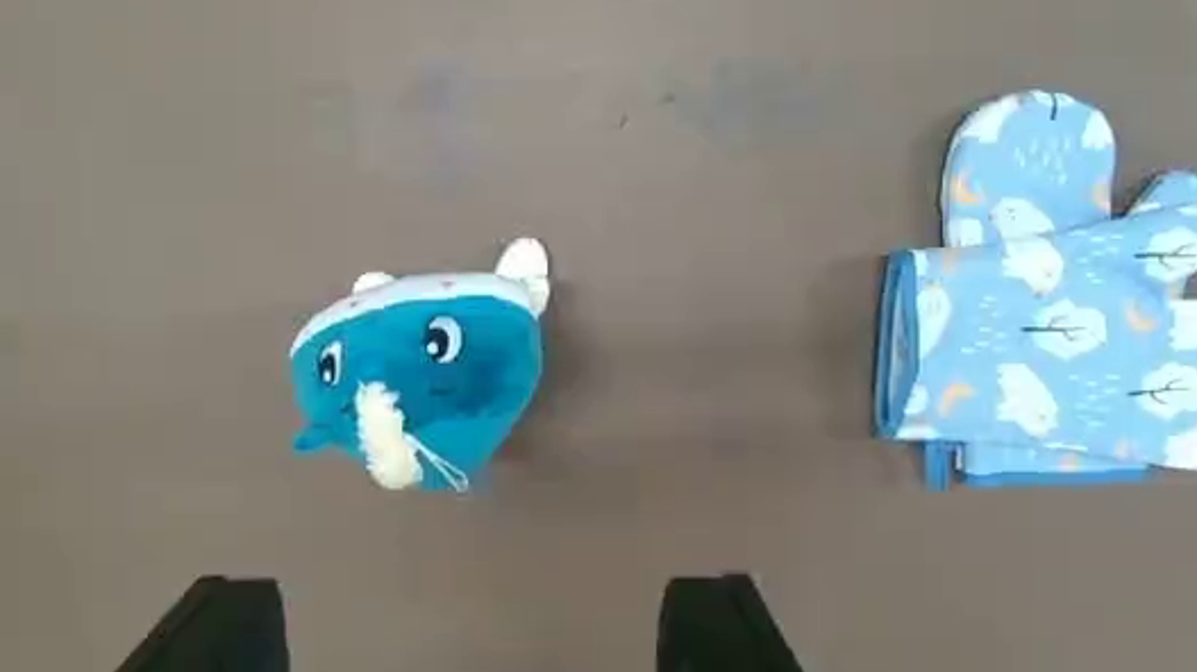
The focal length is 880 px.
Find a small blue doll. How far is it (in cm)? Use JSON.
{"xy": [416, 373], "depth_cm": 43.8}
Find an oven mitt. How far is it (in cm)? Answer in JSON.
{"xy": [1052, 343], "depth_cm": 56.2}
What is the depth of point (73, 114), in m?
0.611
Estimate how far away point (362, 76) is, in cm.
59.7
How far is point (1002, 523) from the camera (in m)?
0.622
